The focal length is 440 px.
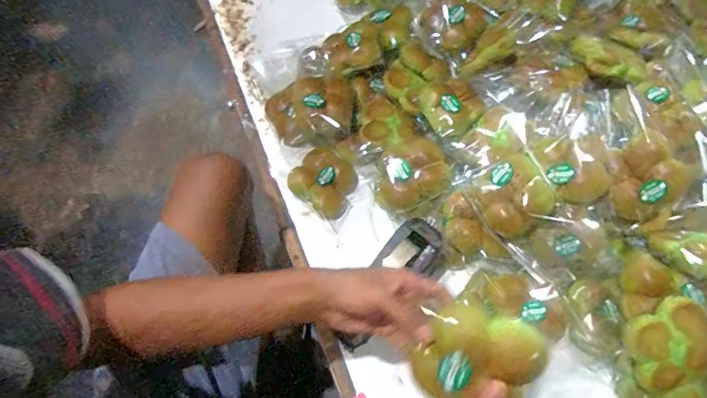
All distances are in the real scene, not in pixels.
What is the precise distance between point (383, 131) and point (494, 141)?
190mm

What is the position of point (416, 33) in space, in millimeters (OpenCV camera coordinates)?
(129, -341, 896)

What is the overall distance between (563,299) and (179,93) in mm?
1001

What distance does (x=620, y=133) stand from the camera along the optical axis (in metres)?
0.706

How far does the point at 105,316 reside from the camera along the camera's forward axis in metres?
0.414

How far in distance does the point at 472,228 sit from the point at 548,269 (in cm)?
13.9

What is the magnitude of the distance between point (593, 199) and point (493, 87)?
267mm

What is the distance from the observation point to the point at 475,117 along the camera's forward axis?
0.754 metres

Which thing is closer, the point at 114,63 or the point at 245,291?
the point at 245,291

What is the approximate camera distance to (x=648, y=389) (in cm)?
58.8

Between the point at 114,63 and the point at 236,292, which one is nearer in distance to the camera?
the point at 236,292

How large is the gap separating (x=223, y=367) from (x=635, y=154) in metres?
0.648

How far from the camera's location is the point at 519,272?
0.703 m

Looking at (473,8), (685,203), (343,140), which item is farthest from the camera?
(473,8)

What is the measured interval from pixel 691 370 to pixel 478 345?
0.397m

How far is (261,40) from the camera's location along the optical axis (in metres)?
0.942

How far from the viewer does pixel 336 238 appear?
2.577 ft

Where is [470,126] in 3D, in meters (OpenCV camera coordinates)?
(0.201, -0.124, 0.745)

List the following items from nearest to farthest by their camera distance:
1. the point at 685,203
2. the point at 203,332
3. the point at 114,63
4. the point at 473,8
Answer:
the point at 203,332 → the point at 685,203 → the point at 473,8 → the point at 114,63

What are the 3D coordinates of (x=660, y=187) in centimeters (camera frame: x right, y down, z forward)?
(44.2, -1.6, 62.7)

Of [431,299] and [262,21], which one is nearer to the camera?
[431,299]

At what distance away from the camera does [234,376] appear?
529 mm

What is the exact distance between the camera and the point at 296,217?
78.9 cm
